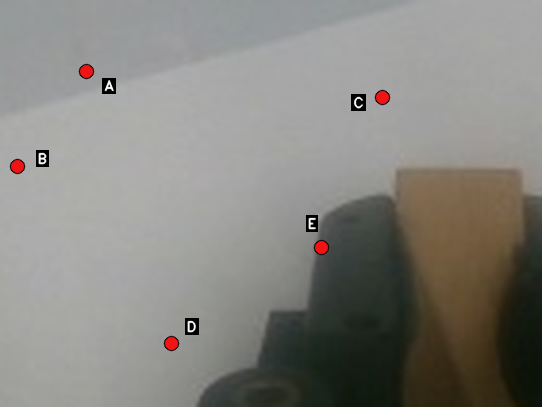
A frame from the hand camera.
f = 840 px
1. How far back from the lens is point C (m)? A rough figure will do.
0.13
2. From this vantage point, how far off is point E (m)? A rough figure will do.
0.09
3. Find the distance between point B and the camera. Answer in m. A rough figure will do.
0.13
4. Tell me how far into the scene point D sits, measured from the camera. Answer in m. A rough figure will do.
0.12
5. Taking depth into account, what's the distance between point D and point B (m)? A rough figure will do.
0.04
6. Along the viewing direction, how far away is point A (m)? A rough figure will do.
0.14
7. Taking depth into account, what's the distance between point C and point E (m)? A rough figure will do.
0.04
